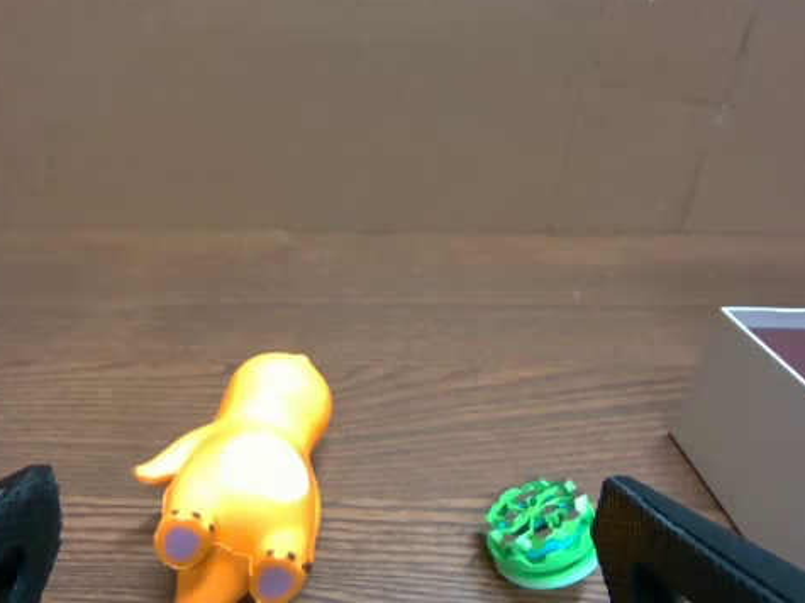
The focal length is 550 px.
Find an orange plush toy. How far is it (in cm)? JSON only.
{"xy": [236, 534], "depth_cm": 20.9}
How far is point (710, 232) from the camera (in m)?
0.61
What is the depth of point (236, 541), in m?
0.21
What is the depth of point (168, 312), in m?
0.46
